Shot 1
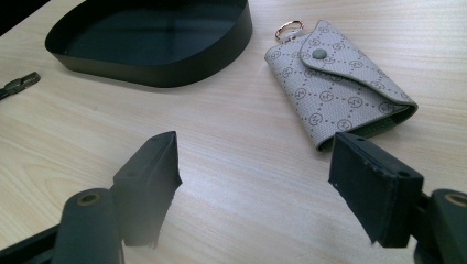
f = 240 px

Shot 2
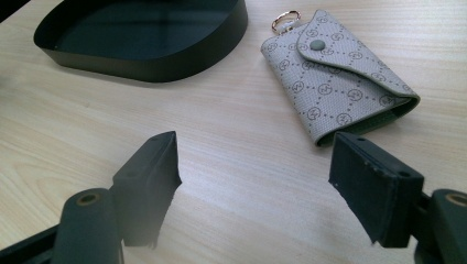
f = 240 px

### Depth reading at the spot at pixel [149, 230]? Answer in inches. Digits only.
2.8

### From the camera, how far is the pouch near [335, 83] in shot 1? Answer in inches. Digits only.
6.4

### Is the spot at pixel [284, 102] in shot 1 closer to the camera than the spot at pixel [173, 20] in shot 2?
yes

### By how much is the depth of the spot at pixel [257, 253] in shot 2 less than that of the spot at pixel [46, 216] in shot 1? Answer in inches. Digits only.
2.2

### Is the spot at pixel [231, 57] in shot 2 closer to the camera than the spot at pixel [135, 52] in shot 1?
yes

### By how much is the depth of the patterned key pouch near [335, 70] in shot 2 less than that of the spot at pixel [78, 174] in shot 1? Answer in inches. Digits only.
1.9

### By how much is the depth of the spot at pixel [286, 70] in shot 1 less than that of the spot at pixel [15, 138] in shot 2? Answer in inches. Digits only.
2.4

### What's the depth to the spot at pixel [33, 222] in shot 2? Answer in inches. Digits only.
7.1

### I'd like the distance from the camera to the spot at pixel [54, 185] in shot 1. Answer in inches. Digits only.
8.0

